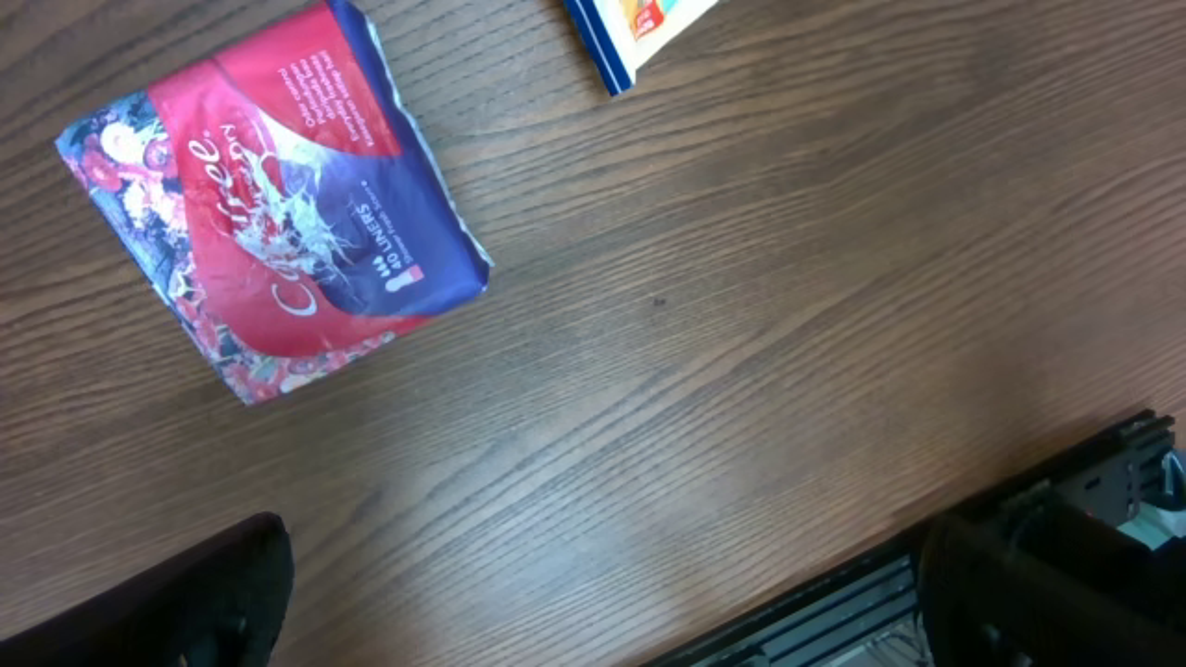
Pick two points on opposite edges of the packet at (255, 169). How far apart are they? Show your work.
Real size ~ 12.6 cm
Edge pixels: (202, 61), (350, 359)
Apparent size = sqrt((350 - 202)**2 + (359 - 61)**2) = 333 px
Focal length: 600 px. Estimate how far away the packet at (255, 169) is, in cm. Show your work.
Depth = focal length * real size / apparent size = 600 * 12.6 / 333 = 22.7 cm
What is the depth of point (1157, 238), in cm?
44.0
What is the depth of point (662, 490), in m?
0.387
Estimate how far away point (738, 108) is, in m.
0.335
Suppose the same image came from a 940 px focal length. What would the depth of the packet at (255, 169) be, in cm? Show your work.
Depth = focal length * real size / apparent size = 940 * 12.6 / 333 = 35.6 cm
